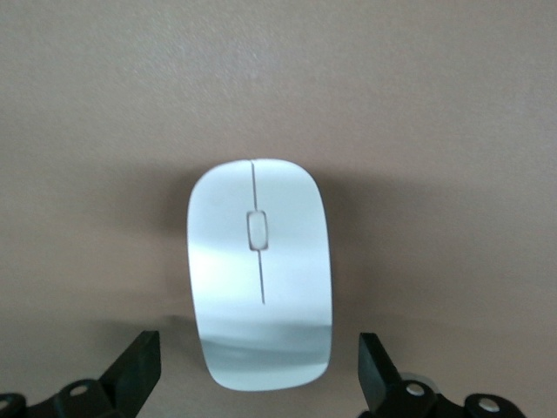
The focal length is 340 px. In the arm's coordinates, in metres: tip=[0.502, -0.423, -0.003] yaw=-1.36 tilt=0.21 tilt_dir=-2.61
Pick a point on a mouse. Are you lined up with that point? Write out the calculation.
Mouse: pixel (259, 273)
Spot straight below the gripper: (260, 340)
Offset right in the picture ≈ 0.001 m
Offset up in the picture ≈ 0.043 m
Picture right, in the arm's axes = (cos(yaw), sin(yaw)) = (cos(-1.36), sin(-1.36)) = (0.209, -0.978)
Picture up, in the arm's axes = (-sin(yaw), cos(yaw)) = (0.978, 0.209)
Move = offset right × picture right + offset up × picture up = 0.001 × (0.209, -0.978) + 0.043 × (0.978, 0.209) = (0.042, 0.008) m
Target = tip + move = (0.502, -0.423) + (0.042, 0.008) = (0.544, -0.415) m
Distance to move = √(0.042² + 0.008²) = 0.043 m
Lined up (within 0.02 m)? 0.043 ≥ 0.02, so no
